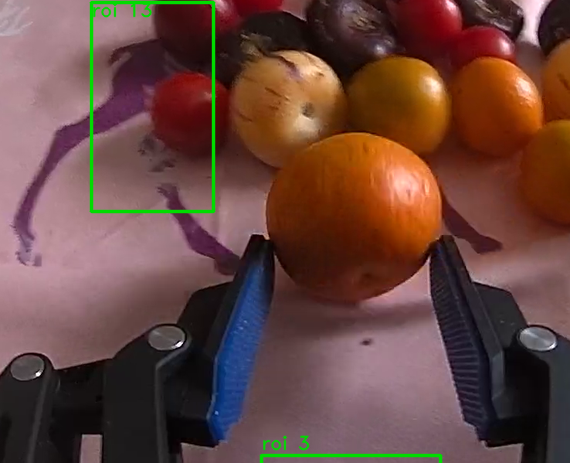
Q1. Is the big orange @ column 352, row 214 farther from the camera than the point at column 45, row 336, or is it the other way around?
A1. point at column 45, row 336

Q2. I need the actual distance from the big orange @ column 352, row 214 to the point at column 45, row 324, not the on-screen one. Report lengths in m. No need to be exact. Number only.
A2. 0.11

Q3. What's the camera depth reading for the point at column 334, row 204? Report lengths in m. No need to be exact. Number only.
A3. 0.11

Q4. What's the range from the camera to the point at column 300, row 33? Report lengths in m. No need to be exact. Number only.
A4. 0.18

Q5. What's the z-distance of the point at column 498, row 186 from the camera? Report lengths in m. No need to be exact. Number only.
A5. 0.16

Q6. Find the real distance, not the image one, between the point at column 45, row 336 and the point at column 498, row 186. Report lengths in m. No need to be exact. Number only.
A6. 0.17

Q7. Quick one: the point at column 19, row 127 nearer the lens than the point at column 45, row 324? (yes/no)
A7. No

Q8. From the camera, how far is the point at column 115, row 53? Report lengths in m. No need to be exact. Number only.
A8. 0.21

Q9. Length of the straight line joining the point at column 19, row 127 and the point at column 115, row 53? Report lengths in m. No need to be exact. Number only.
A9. 0.06

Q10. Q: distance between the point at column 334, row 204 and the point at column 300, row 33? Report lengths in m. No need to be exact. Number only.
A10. 0.10

